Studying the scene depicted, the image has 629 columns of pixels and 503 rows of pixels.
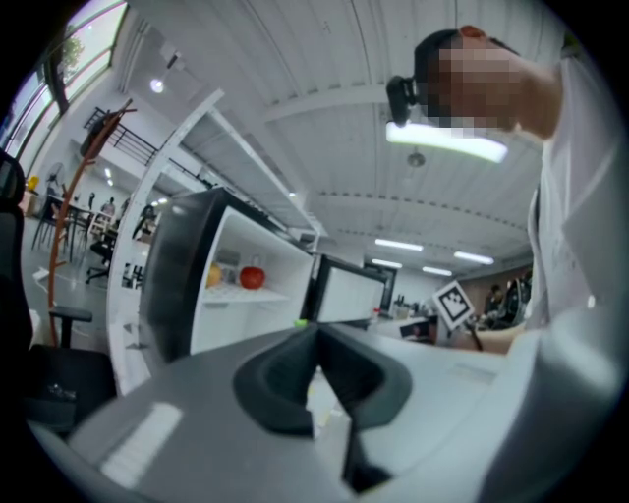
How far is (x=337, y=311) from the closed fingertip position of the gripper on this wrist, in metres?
0.483

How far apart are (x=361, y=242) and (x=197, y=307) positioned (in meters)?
5.214

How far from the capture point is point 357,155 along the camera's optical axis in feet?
5.984

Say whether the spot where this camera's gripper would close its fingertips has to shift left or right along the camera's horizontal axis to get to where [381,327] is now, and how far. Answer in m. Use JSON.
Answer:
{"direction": "right", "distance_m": 0.098}

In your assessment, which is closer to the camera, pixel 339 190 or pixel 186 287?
pixel 186 287

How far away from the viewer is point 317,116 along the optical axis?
1.365 meters

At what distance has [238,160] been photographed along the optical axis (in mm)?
941

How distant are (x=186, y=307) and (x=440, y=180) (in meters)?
2.754

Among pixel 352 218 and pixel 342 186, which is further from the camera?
pixel 352 218

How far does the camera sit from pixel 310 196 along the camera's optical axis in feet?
9.061

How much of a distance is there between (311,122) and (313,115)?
4.19 inches

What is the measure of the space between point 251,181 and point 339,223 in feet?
11.009

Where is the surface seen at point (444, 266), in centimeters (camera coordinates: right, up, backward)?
(537.3, -65.9, -499.3)

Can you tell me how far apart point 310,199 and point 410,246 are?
2.759 metres

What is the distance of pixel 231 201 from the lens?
203 mm

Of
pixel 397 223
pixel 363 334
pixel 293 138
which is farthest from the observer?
pixel 397 223

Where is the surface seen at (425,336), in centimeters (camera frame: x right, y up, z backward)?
(18.1, -14.2, -19.1)

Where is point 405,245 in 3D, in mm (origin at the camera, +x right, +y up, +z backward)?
(2289, 150, -3436)

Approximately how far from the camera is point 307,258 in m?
0.523

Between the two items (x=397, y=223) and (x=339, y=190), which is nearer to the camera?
(x=339, y=190)

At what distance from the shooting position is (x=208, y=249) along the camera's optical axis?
7.22 inches

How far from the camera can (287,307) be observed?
1.675ft

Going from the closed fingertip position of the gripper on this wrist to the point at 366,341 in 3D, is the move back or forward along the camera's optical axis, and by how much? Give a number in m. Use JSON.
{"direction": "back", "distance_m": 0.031}

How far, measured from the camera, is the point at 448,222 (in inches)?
95.47

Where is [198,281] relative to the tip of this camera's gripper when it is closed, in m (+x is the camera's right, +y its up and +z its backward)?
(-0.173, 0.010, -0.063)

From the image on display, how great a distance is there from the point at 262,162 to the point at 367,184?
1954 mm

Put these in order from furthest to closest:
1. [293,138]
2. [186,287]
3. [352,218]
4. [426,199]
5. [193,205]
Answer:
[352,218] > [426,199] > [293,138] > [193,205] > [186,287]
